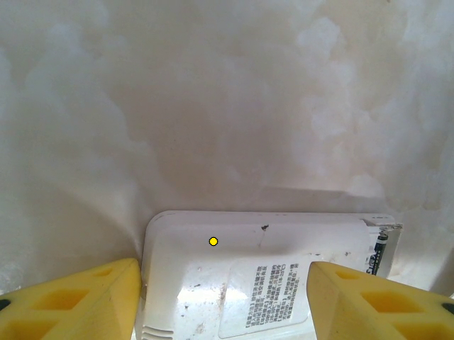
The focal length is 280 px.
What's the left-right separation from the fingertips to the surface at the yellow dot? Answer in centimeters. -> 0.4 cm left.
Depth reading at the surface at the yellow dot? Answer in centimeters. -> Around 8.9 cm.
